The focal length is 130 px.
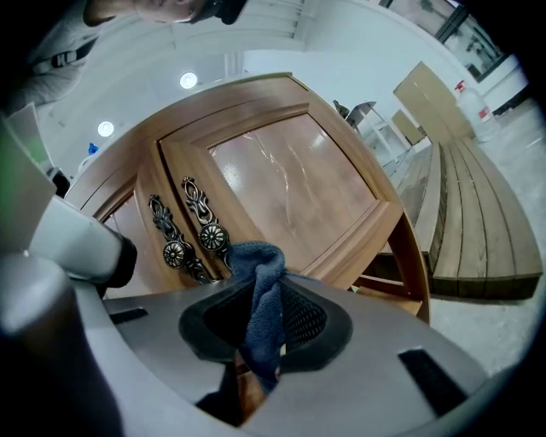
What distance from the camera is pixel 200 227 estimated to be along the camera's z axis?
11.3cm

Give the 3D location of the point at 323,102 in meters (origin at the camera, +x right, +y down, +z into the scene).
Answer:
(0.097, -0.207, 0.184)

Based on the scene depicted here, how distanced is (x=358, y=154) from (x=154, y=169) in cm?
27.9

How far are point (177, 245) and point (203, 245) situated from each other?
22 millimetres

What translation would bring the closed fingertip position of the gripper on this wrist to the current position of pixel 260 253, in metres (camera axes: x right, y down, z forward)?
(-0.002, -0.019, 0.003)

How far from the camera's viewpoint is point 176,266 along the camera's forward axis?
0.085 m

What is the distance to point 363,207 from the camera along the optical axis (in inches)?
6.16

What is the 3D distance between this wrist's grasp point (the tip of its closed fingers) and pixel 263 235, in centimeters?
3.9

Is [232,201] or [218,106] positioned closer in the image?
[232,201]

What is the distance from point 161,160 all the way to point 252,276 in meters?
0.164

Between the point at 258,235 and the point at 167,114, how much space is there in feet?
0.738

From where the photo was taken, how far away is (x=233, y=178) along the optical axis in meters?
0.135

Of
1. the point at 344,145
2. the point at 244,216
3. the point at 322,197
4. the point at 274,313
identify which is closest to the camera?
the point at 274,313

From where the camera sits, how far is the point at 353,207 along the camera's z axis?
154 mm

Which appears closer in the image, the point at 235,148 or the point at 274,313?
the point at 274,313

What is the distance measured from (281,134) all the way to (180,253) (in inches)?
7.11

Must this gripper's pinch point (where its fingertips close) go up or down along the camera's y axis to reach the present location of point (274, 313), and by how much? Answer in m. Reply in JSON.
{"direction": "down", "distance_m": 0.026}

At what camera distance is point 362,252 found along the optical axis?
0.135 metres

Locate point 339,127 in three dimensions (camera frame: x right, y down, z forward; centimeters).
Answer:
(11.3, -14.3, 17.3)

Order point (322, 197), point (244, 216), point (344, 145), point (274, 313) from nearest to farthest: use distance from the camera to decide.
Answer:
point (274, 313) < point (244, 216) < point (322, 197) < point (344, 145)

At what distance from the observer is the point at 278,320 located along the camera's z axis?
8.9cm

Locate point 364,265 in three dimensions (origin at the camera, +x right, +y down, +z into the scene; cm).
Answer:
(11.3, 6.2, 13.1)

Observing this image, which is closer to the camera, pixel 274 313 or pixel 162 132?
pixel 274 313

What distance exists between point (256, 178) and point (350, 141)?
165 mm

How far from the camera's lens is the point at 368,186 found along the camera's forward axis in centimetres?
16.5

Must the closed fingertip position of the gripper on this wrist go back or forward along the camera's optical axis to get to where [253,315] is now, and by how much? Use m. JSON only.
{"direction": "back", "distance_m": 0.019}

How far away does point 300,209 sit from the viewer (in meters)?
0.140
